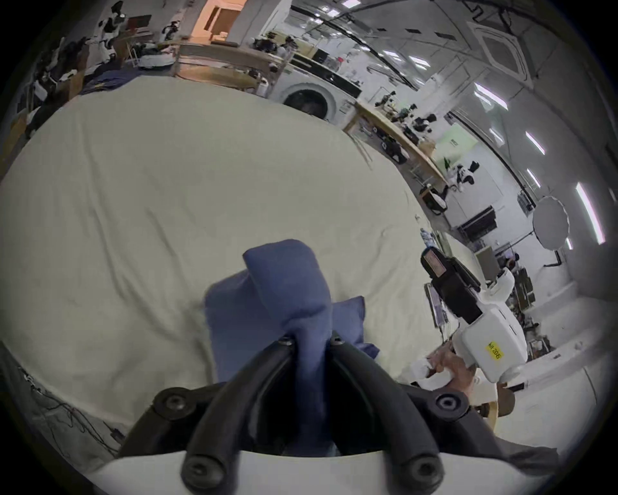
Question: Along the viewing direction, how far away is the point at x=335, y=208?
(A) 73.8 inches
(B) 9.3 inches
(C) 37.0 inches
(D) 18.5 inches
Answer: (D) 18.5 inches

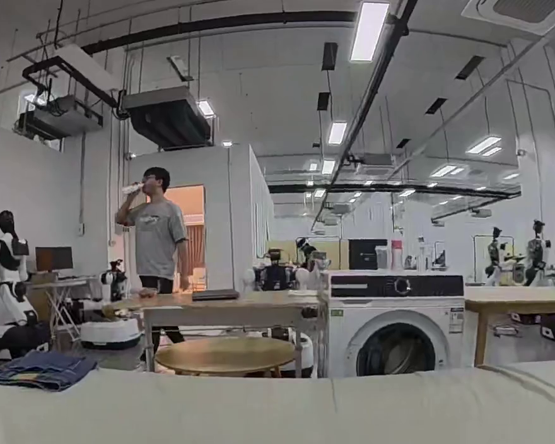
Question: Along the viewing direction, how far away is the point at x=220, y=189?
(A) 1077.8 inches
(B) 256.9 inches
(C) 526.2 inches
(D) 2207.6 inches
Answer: (B) 256.9 inches

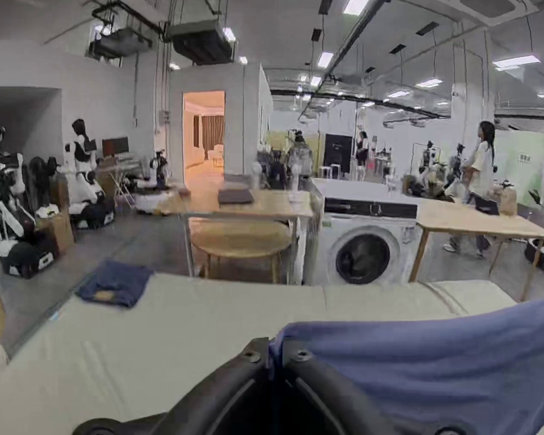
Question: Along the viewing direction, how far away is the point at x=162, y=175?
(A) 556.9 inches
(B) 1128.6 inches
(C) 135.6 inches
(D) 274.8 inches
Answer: (C) 135.6 inches

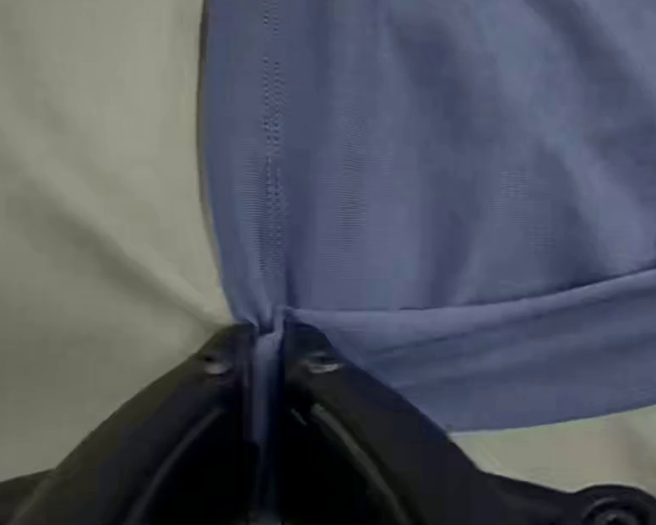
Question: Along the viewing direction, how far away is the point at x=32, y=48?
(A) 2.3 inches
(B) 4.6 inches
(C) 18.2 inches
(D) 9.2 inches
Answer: (B) 4.6 inches

